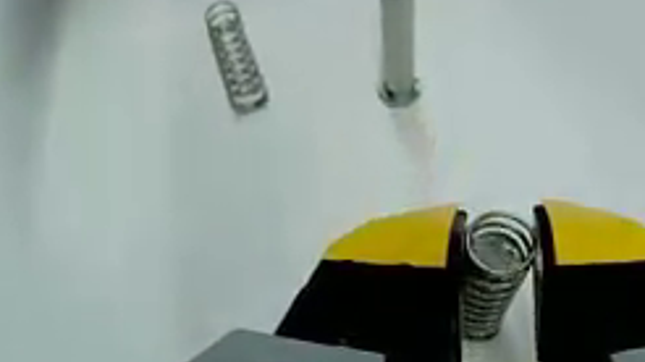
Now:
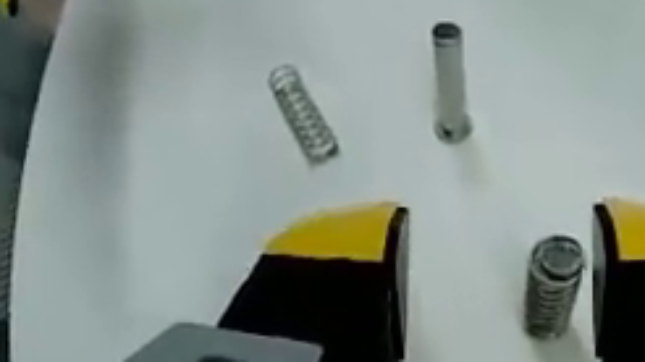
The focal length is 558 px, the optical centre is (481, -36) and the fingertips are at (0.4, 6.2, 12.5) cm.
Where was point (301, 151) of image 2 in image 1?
[227, 97]
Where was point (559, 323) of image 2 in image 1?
[491, 327]
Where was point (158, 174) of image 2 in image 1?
[79, 107]
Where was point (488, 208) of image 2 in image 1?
[427, 182]
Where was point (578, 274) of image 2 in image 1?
[516, 276]
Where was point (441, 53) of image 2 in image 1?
[390, 4]
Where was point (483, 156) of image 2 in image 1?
[428, 123]
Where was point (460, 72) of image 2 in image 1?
[409, 26]
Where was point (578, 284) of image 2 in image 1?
[516, 287]
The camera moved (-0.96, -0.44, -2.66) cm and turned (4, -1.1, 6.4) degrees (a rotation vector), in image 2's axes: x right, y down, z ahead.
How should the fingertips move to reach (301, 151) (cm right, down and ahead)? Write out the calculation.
In image 1: (227, 97)
Lens distortion: too large to triangulate
Depth by eye ≈ 22.6 cm
Right of the camera ≈ -7.9 cm
Down from the camera ≈ 8.2 cm
From the fingertips = (right, down, depth) − fingertips = (-7.9, 8.2, 22.6) − (0.4, 6.2, 12.5) = (-8.3, 2.0, 10.1) cm
Between the fingers? no
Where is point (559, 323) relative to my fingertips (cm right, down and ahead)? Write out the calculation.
In image 1: (491, 327)
Lens distortion: too large to triangulate
Depth by eye ≈ 15.3 cm
Right of the camera ≈ 2.6 cm
Down from the camera ≈ 11.7 cm
From the fingertips = (right, down, depth) − fingertips = (2.6, 11.7, 15.3) − (0.4, 6.2, 12.5) = (2.2, 5.5, 2.8) cm
Between the fingers? no
